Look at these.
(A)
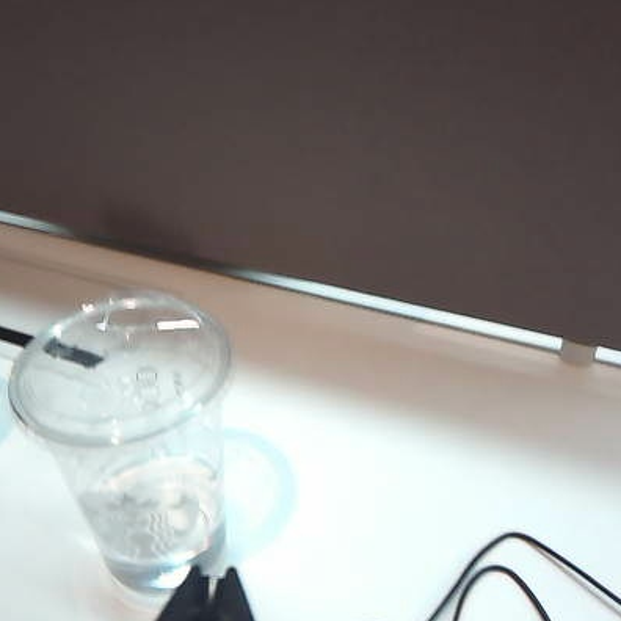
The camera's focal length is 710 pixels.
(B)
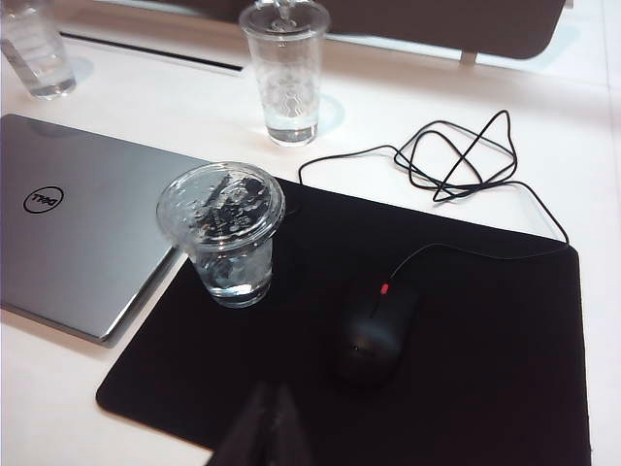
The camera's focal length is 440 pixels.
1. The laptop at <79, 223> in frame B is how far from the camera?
45.0 centimetres
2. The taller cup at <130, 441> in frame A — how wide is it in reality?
8.2 centimetres
